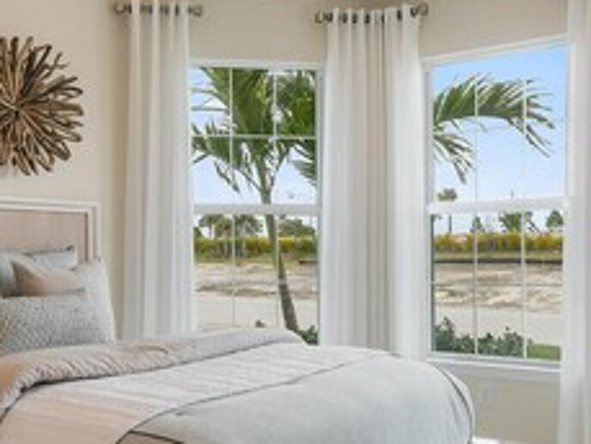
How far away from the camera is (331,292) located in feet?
14.6

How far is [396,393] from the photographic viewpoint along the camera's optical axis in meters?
2.36

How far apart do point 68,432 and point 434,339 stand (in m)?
3.19

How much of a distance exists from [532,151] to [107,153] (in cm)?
240

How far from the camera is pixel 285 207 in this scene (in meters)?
4.59

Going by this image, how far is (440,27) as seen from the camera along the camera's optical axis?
4502 millimetres

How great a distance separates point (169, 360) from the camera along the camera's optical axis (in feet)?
7.87

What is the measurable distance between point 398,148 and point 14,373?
2.93m

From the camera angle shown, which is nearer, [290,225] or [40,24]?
[40,24]

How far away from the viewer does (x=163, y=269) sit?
14.0 feet

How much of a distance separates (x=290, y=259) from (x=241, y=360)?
6.75 ft

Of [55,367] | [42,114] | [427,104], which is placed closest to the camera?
[55,367]

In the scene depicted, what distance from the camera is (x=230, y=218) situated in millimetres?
4589

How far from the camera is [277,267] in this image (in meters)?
4.61

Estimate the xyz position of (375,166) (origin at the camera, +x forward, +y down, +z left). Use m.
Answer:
(4.47, -0.31, -0.46)

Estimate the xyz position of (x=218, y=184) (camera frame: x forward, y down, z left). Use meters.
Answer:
(4.57, -0.22, 0.48)

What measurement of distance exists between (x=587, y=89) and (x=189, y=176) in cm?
216

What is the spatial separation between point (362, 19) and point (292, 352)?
2.45m

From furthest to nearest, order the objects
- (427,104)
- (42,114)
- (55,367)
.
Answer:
1. (427,104)
2. (42,114)
3. (55,367)

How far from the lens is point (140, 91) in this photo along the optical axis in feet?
14.1

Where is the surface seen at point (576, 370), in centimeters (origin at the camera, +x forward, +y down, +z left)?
(394, 77, -144)

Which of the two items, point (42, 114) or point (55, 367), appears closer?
point (55, 367)
